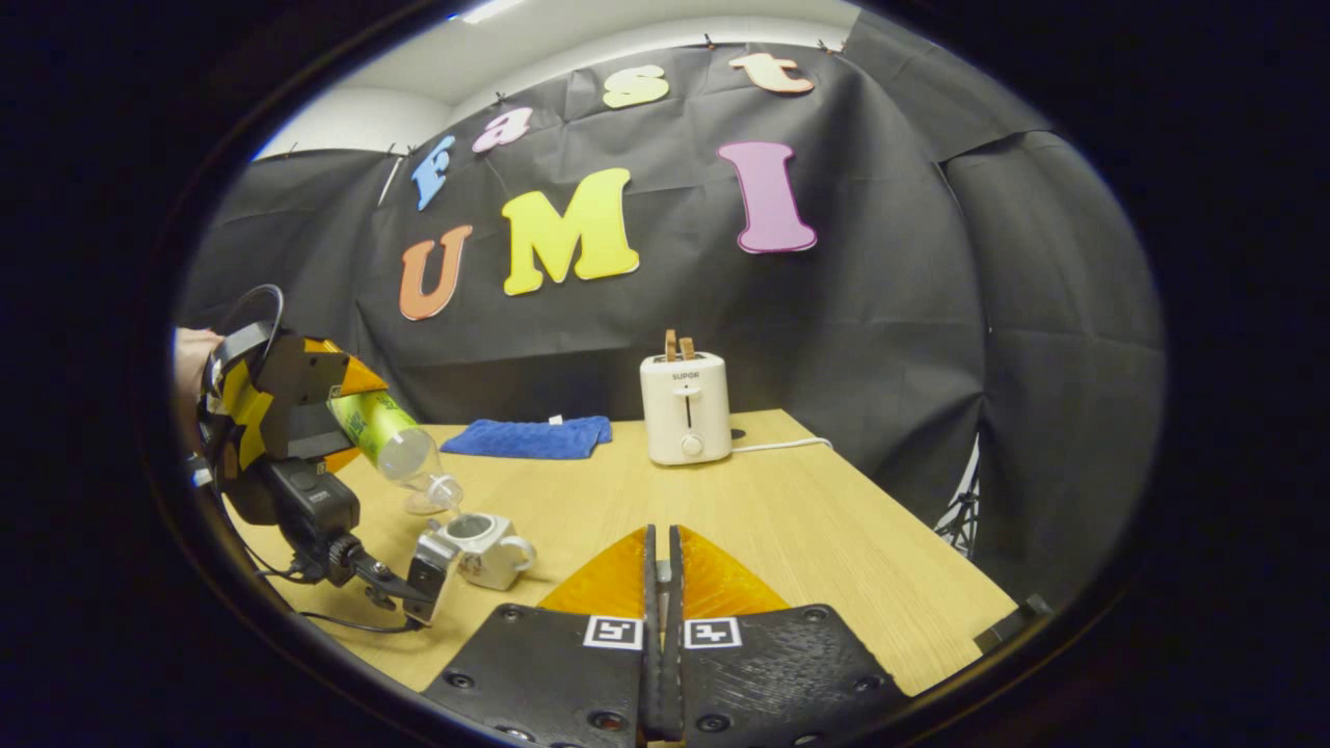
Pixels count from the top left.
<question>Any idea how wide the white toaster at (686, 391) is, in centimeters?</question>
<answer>12.3</answer>
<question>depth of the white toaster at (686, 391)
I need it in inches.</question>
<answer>18.0</answer>
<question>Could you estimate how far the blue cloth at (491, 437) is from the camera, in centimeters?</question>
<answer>61.2</answer>
